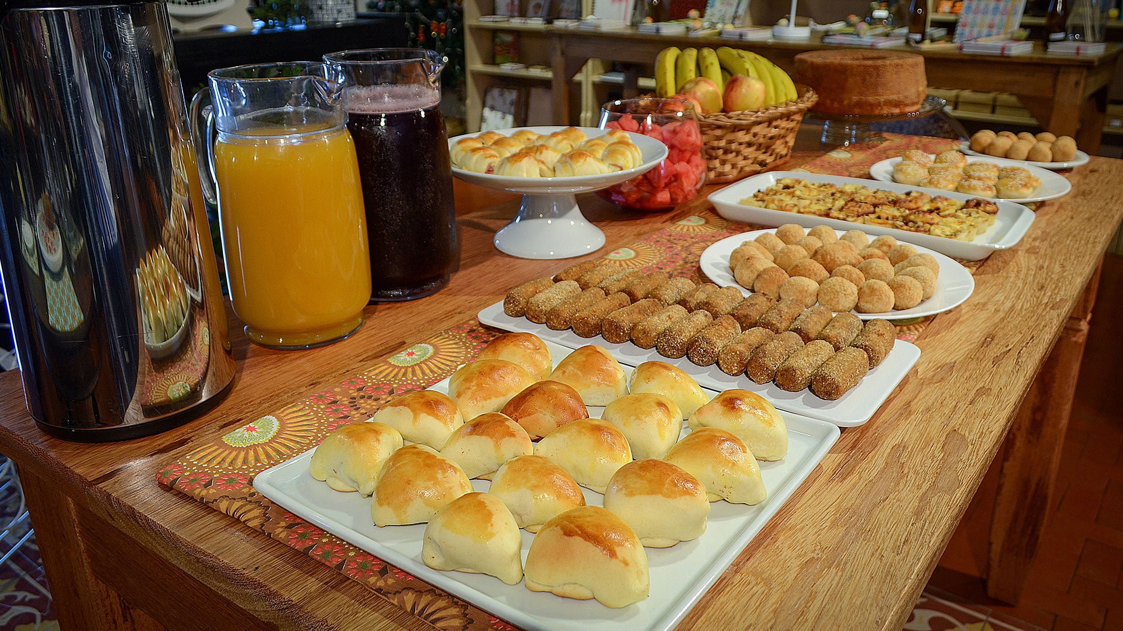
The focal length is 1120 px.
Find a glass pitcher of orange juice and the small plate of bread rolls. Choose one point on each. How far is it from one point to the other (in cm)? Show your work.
Glass pitcher of orange juice: pixel (285, 201), depth ≈ 94.8 cm
Small plate of bread rolls: pixel (838, 271), depth ≈ 114.0 cm
Difference across the image ≈ 51.7 cm
Depth difference = 114.0 - 94.8 = 19.2 cm
Total distance = √(difference across the image² + depth difference²) = √(51.7² + 19.2²) = 55.2 cm
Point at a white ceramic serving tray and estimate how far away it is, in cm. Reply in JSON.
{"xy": [717, 380], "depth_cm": 95.0}
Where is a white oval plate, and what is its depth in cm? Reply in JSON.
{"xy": [934, 304], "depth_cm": 109.3}
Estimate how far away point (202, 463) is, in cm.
85.0
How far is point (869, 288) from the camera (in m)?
1.091
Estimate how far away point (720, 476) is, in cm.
77.2
